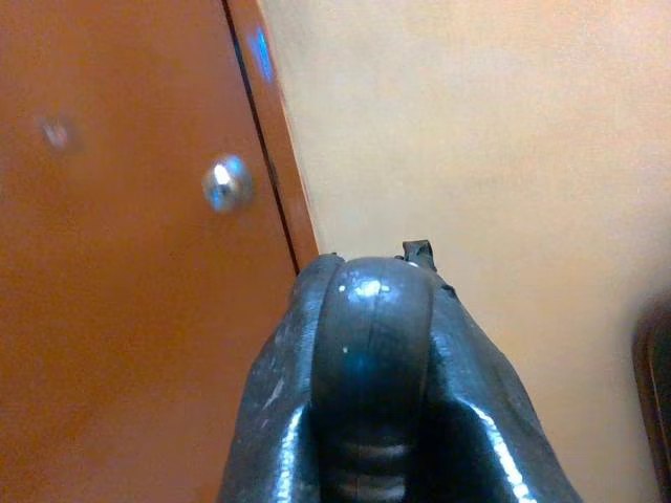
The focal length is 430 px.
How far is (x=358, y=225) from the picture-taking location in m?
0.573

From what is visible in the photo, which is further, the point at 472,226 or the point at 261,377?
the point at 472,226

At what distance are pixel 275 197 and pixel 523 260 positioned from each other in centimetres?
34.8

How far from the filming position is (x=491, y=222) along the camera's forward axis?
56.2 centimetres

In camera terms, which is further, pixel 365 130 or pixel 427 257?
pixel 365 130

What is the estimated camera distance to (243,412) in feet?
0.203

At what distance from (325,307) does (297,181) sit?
500 mm

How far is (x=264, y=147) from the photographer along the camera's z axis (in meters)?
0.549

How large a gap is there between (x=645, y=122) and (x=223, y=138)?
1.720ft

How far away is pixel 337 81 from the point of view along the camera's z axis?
52.2 cm

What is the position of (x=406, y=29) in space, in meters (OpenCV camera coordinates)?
(0.083, -0.250, 0.496)

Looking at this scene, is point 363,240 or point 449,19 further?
point 363,240

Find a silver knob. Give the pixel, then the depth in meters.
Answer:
(229, 182), 0.563 meters

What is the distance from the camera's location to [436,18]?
48.9 centimetres

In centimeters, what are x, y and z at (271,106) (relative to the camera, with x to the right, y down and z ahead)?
(-8.1, -17.4, 53.7)

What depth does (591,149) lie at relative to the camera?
529 mm

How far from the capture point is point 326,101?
53.1 centimetres

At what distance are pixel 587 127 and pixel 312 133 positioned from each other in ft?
1.116
